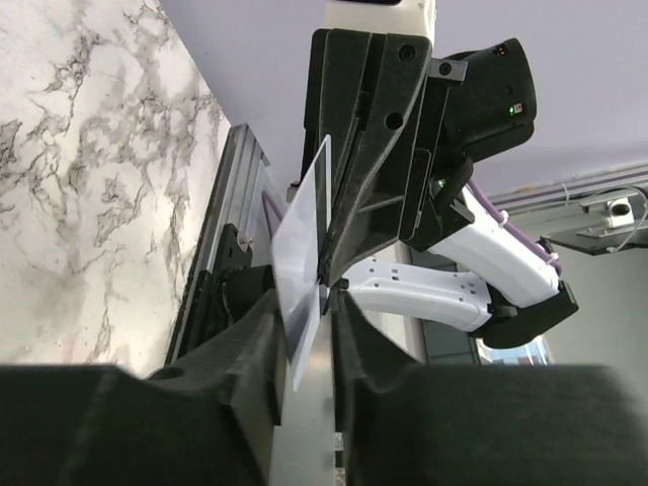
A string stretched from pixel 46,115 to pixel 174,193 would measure 15.4 centimetres.
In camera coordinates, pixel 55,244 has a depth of 28.2 centimetres.
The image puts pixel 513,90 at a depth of 25.0 centimetres.
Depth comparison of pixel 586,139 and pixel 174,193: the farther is pixel 586,139.
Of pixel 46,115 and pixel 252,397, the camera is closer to pixel 252,397.
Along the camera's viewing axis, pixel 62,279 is 28.2 centimetres out.
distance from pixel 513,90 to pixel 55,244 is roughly 33.0 centimetres
